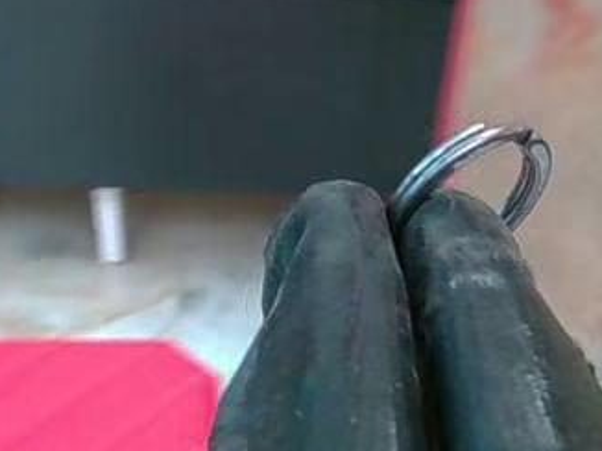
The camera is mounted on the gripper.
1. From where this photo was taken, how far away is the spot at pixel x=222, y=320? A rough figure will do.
Its depth is about 49 inches.
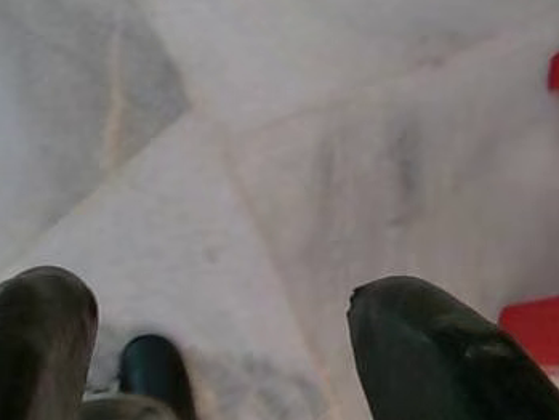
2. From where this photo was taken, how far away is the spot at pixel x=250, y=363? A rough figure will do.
Its depth is about 26 inches.
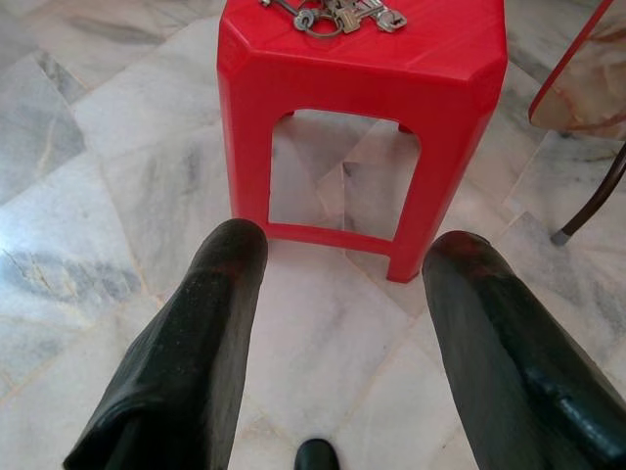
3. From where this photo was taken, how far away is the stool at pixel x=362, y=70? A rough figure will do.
Its depth is about 13 inches.
